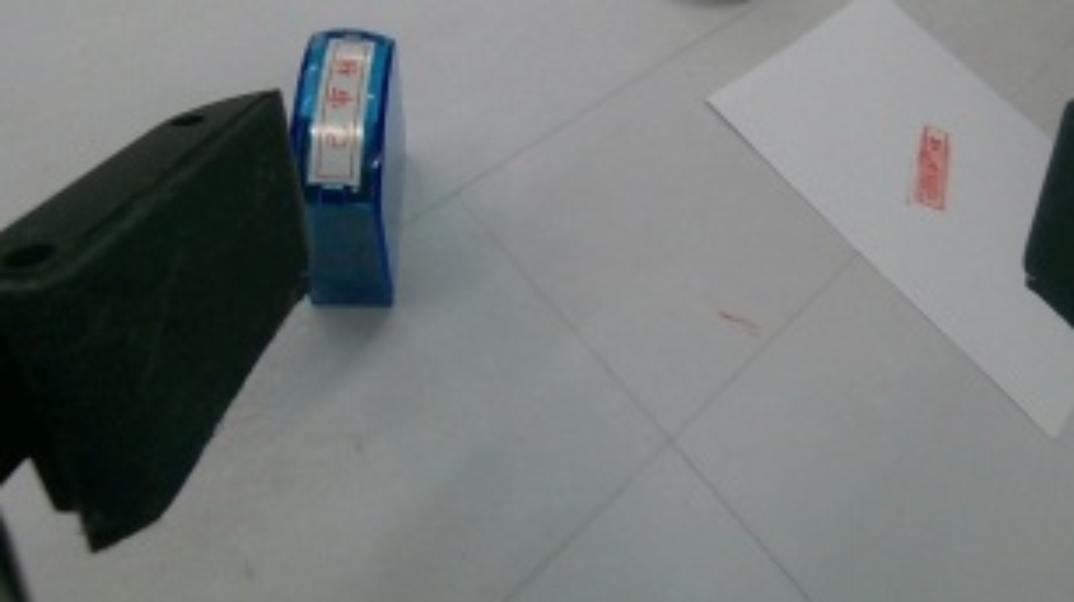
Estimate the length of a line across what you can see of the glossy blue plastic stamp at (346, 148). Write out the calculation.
True size ≈ 6.8 cm
Opposite edges: (346, 29), (346, 302)
Apparent size = 302 - 29 = 273 px
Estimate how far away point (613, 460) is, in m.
0.192
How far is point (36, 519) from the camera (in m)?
0.159
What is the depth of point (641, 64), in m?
0.261
